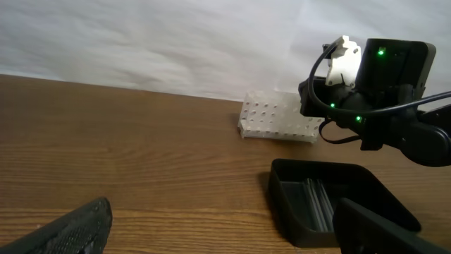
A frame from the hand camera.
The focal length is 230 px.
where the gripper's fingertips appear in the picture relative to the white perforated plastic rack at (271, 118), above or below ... Below
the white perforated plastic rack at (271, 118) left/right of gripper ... Right
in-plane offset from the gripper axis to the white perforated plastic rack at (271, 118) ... Right 86mm, down 131mm
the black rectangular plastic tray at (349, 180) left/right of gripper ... Right
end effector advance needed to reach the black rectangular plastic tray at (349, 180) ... 263mm
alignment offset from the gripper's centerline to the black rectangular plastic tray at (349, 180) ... Right 214mm, down 192mm
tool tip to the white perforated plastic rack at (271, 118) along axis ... 388mm
